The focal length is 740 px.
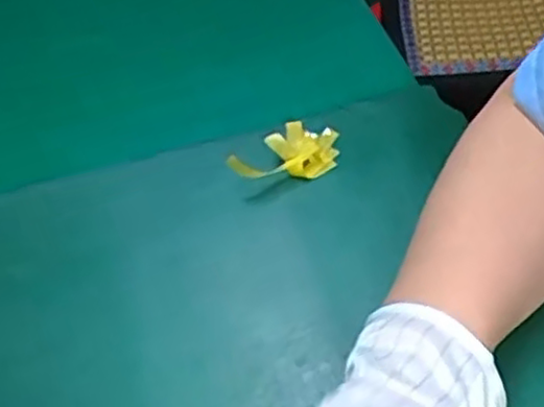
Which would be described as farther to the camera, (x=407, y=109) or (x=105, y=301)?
(x=407, y=109)

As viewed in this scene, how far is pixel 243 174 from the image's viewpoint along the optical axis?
46.3cm

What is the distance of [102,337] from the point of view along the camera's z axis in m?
0.418

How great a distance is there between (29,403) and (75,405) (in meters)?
0.025

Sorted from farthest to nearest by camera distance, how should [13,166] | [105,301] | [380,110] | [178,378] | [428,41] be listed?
1. [13,166]
2. [428,41]
3. [380,110]
4. [105,301]
5. [178,378]

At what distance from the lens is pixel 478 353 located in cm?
29.1

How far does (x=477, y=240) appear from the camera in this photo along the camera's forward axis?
32.8cm

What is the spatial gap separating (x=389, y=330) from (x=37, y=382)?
0.679 ft

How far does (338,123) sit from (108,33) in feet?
1.793

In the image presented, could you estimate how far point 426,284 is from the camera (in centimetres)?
32.5

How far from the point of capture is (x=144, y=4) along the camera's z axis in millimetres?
920

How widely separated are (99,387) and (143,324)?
0.135 ft

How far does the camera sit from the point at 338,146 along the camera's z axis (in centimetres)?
48.6

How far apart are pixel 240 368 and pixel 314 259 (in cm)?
8.2

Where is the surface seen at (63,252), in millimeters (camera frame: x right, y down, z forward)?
(-123, 29, 451)

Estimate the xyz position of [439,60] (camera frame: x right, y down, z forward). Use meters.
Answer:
(0.202, -0.173, 0.891)

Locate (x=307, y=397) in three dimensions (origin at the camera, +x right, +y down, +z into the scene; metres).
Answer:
(0.018, 0.097, 0.370)

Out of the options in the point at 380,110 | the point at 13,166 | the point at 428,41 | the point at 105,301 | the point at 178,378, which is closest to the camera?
the point at 178,378

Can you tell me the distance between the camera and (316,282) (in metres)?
0.419

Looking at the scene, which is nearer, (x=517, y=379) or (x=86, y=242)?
(x=517, y=379)

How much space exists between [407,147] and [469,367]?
0.228m

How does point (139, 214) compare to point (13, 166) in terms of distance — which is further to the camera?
point (13, 166)

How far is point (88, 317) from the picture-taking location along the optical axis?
0.426m
